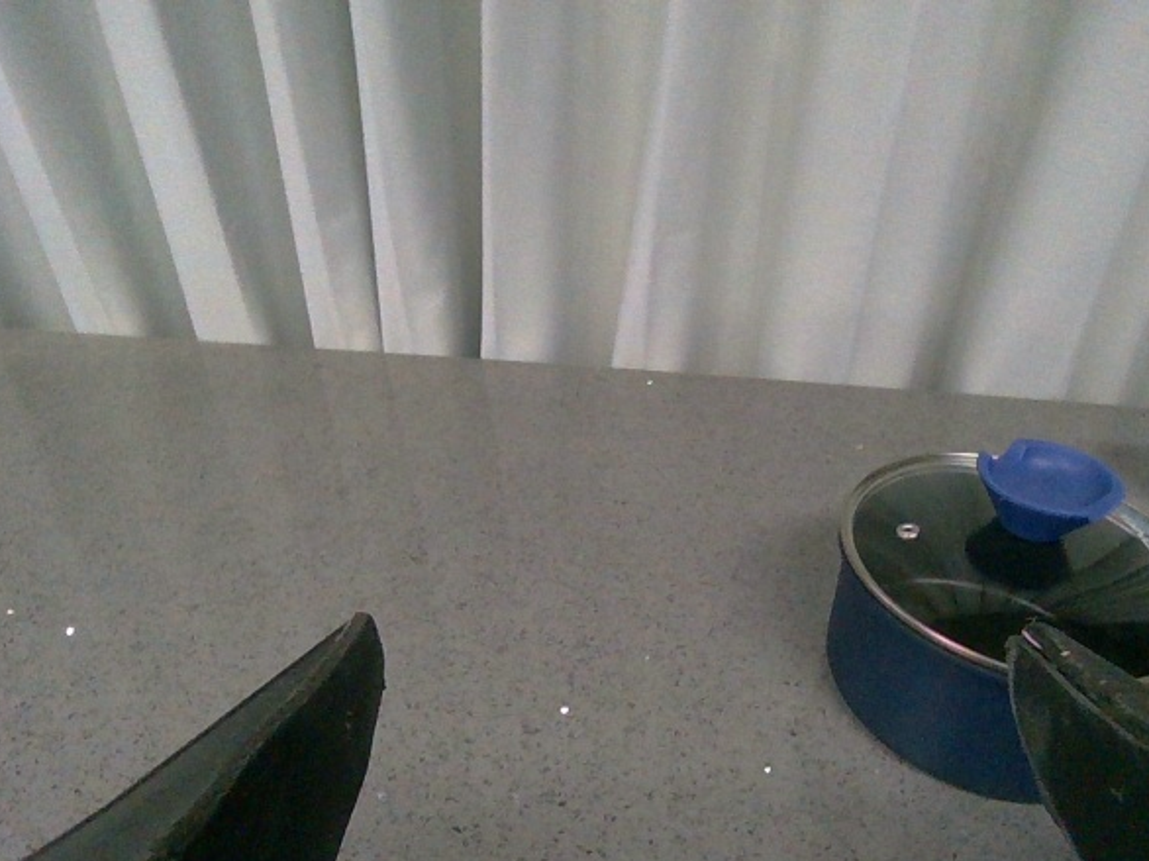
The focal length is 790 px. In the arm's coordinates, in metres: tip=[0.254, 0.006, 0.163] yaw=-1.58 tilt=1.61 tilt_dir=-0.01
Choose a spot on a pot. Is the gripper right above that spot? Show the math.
Pot: pixel (932, 687)
Going straight down, the gripper lands: below the picture
Offset right in the picture ≈ 0.135 m
Offset up in the picture ≈ 0.181 m
Picture right, in the arm's axes = (cos(yaw), sin(yaw)) = (cos(-1.58), sin(-1.58)) = (-0.009, -1.000)
Picture up, in the arm's axes = (-sin(yaw), cos(yaw)) = (1.000, -0.009)
Move = offset right × picture right + offset up × picture up = 0.135 × (-0.009, -1.000) + 0.181 × (1.000, -0.009) = (0.180, -0.137) m
New position = tip + move = (0.254, 0.006) + (0.180, -0.137) = (0.434, -0.131) m
Length of the move = √(0.180² + (-0.137)²) = 0.226 m
Lined up (within 0.02 m)? 0.226 ≥ 0.02, so no
